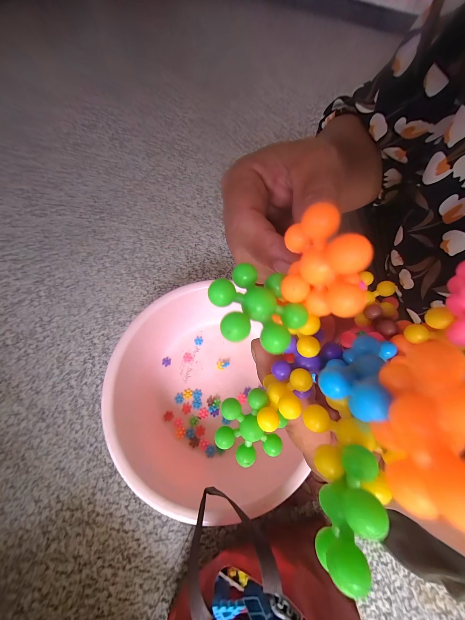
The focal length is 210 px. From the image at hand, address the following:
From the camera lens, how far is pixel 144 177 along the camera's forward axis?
3.117 feet

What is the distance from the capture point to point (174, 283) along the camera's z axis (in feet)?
2.440

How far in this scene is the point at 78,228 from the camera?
0.830m

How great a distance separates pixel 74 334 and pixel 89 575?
591mm

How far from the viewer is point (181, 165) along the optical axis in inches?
38.66

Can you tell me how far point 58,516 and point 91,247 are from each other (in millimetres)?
804

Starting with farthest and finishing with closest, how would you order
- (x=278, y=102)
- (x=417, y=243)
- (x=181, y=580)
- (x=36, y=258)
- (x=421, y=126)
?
1. (x=278, y=102)
2. (x=36, y=258)
3. (x=181, y=580)
4. (x=417, y=243)
5. (x=421, y=126)

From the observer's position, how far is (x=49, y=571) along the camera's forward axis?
0.481 metres

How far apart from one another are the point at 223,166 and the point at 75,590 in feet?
4.697

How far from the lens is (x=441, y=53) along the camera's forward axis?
138 millimetres

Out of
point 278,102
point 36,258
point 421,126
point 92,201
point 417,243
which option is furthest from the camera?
point 278,102

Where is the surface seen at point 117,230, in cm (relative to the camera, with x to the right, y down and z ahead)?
(-45.6, -31.7, 83.1)

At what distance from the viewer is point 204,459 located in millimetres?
538

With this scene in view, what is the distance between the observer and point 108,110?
116.4 centimetres

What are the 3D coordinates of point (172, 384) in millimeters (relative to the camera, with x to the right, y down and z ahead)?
(-177, 220, 622)

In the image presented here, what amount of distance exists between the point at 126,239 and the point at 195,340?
0.495m

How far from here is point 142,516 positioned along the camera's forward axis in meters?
0.515

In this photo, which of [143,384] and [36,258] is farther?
[36,258]

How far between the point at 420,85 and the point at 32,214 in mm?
1209

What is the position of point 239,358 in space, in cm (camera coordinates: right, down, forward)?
(2.2, 15.4, 66.0)

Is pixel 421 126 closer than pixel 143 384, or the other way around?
pixel 421 126

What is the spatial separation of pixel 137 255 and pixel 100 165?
0.570 m

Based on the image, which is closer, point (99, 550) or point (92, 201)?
point (99, 550)
